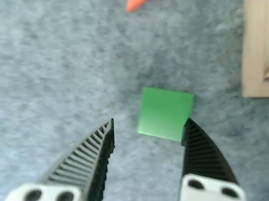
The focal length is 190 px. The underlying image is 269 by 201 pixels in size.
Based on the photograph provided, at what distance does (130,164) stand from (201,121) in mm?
67

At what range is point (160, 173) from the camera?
0.15 meters

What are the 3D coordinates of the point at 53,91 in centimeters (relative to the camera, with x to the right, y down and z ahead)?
(-6.5, -0.8, 15.2)

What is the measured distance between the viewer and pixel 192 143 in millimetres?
103

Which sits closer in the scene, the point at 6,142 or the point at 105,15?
the point at 105,15

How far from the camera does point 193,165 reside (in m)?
0.09

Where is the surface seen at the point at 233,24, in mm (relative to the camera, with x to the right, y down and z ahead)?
(63, -49, 121)

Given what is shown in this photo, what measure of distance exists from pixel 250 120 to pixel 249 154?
0.03 metres

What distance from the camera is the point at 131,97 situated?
14.3 cm

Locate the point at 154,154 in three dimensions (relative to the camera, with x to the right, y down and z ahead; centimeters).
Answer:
(1.6, 4.2, 15.1)

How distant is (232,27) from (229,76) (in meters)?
0.03

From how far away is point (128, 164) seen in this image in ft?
0.51

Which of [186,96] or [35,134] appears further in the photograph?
[35,134]

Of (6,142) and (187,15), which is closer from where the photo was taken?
(187,15)

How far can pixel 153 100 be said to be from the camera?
5.29 inches

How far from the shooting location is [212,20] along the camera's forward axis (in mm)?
122

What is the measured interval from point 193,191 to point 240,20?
107 millimetres

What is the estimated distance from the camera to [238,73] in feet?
0.42

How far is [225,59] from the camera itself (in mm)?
126

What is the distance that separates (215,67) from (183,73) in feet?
0.07
